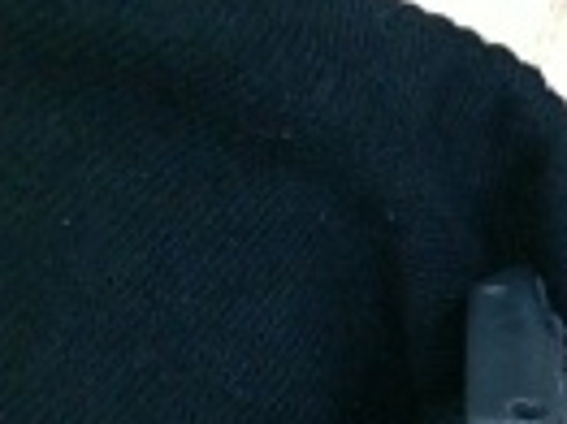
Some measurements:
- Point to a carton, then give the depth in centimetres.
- I can't see the carton here.
